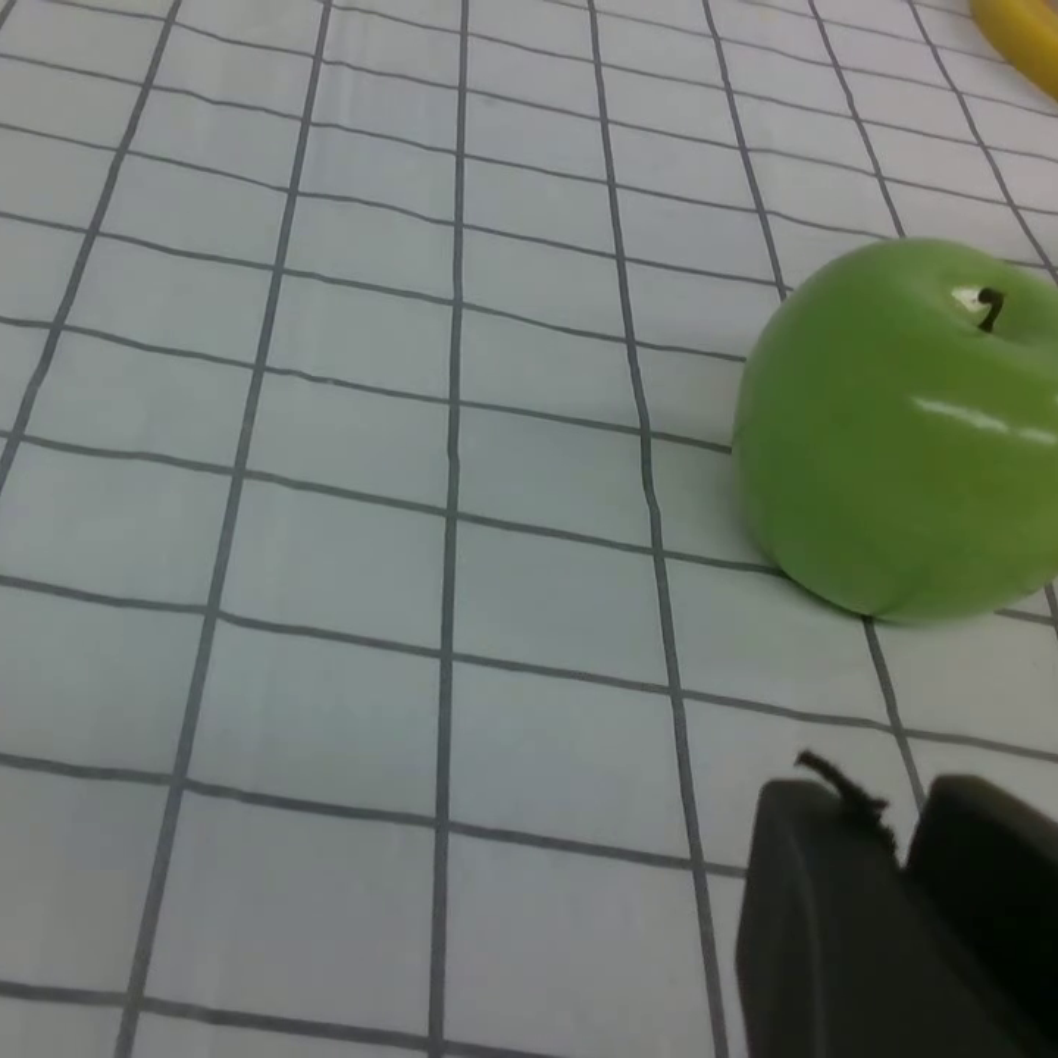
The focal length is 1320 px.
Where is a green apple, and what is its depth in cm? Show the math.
Pixel: (936, 431)
Edge pixels: (845, 607), (1014, 268)
Apparent size = sqrt((1014 - 845)^2 + (607 - 268)^2) = 379 px
Actual size ≈ 7.8 cm
Distance from the camera = focal length * actual size / apparent size = 1320 * 7.8 / 379 = 27.2 cm
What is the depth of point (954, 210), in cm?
44.2
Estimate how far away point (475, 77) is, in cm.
44.4
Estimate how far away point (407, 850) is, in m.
0.24
